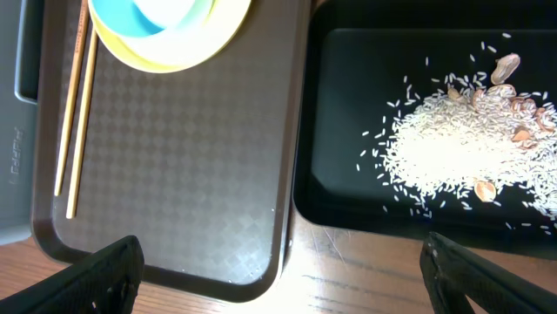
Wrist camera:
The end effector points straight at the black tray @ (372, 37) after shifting 3 inches to the right and 2 inches up.
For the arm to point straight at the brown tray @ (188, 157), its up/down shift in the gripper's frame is 2 inches down.
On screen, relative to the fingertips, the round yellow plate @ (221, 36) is higher.
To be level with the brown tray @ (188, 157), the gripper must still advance 8 inches.
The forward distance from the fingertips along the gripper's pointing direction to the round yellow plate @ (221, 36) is 9 inches.
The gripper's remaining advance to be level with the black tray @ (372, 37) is 8 inches.
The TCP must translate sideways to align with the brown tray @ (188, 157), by 4 inches to the left.
